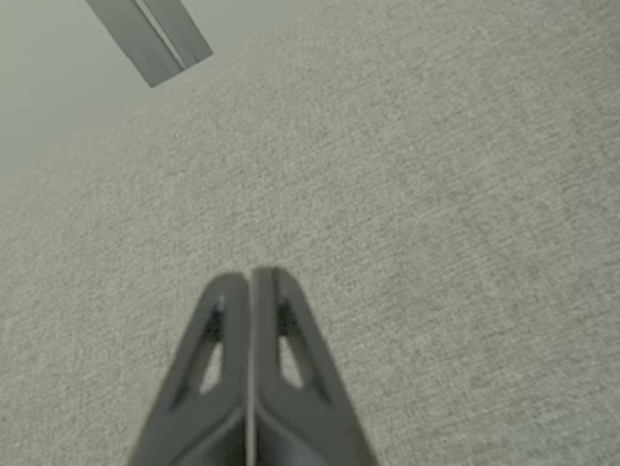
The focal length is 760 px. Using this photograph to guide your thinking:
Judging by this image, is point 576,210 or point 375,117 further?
point 375,117

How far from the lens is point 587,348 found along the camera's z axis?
0.187m

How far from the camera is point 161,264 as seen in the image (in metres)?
0.286

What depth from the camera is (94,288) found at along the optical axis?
0.968 ft

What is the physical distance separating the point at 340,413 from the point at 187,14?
68.6 centimetres

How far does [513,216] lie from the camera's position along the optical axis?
0.223 metres

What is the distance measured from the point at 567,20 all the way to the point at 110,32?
536 mm

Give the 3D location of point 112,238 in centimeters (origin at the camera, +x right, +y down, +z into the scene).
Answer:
(-8.4, 0.2, 31.6)

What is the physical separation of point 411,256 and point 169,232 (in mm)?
110

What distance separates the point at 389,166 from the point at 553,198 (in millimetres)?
60

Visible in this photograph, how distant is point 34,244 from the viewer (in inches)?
13.73

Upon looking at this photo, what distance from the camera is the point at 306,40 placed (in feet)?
1.225

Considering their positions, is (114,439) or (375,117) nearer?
(114,439)

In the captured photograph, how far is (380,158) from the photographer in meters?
0.269

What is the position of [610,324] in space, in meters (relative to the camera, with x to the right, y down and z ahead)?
(0.071, 0.022, 0.189)

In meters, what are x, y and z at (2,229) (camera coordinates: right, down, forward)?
(-0.160, -0.002, 0.380)

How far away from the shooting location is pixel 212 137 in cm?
34.0

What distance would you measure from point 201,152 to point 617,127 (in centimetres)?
17.1

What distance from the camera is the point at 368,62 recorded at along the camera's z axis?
32.1 centimetres

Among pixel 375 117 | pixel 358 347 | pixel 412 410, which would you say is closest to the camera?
pixel 412 410

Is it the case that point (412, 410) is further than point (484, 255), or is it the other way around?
point (484, 255)

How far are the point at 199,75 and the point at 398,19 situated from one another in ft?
0.411

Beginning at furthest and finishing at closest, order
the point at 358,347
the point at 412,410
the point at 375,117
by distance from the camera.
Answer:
the point at 375,117
the point at 358,347
the point at 412,410
